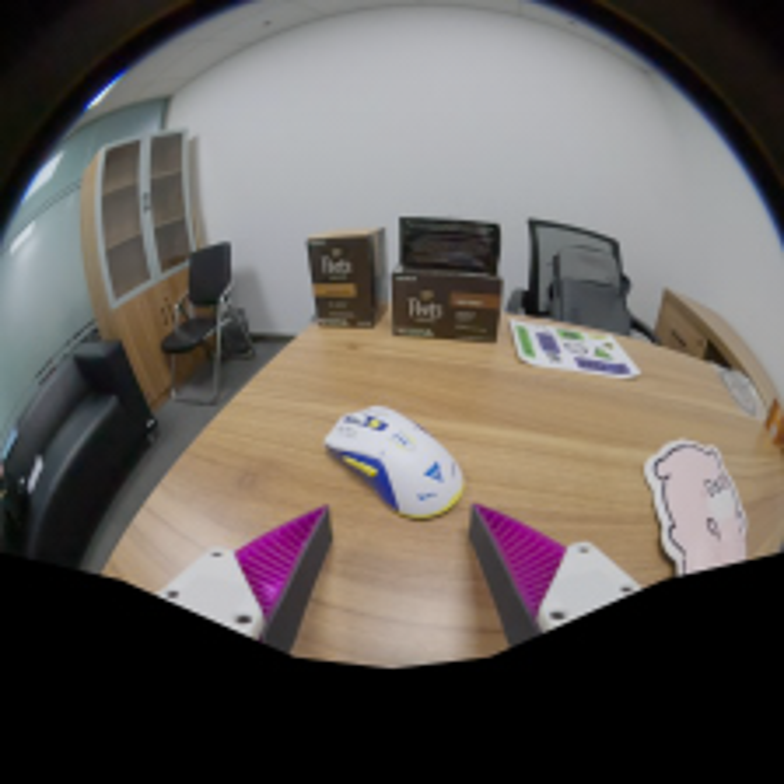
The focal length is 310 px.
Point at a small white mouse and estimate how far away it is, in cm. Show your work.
Location: (404, 463)
Endpoints: (374, 486), (424, 432)
Apparent size = √((424 - 374)² + (486 - 432)²) = 74 px
Physical size ≈ 5.6 cm
Depth = focal length · physical size / apparent size = 310 · 5.6 / 74 = 23.5 cm
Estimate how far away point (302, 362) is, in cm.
39.8
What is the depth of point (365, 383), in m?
0.35
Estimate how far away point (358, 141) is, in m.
1.21
